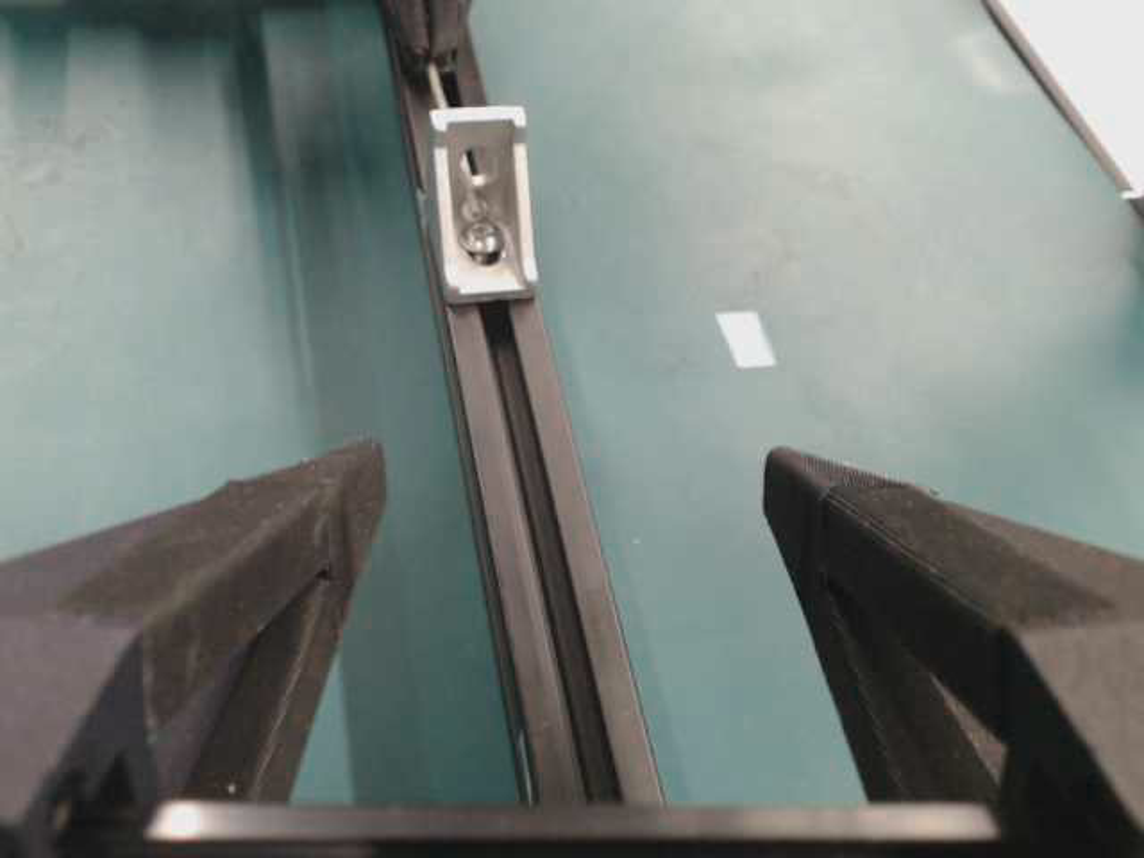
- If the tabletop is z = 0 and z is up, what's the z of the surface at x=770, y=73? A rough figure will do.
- 0 inches
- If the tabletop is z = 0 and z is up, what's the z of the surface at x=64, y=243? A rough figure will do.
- 0 inches
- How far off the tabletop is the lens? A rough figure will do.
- 8 inches
